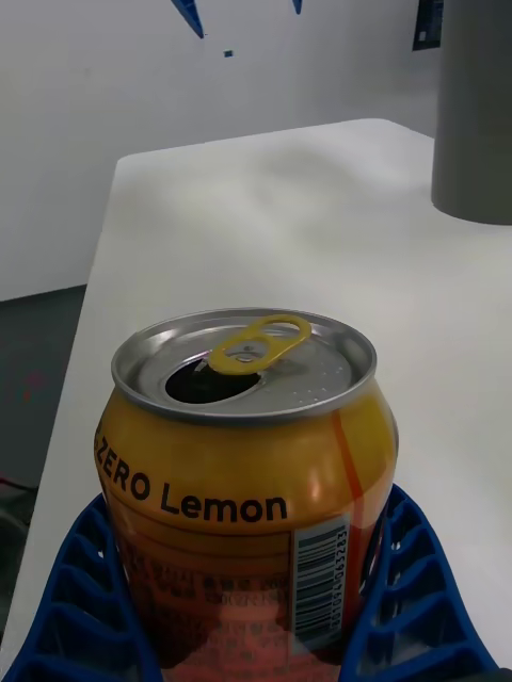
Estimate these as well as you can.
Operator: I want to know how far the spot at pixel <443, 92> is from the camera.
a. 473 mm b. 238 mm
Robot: a
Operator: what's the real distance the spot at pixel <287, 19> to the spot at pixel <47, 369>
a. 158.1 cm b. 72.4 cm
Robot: a
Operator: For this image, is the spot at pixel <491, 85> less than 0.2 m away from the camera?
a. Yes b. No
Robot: b
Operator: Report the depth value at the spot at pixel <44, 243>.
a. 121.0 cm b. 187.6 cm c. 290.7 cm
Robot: b
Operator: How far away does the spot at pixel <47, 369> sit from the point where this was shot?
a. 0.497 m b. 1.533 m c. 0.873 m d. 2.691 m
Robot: b
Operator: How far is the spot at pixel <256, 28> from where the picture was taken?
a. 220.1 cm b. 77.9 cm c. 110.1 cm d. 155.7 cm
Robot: d
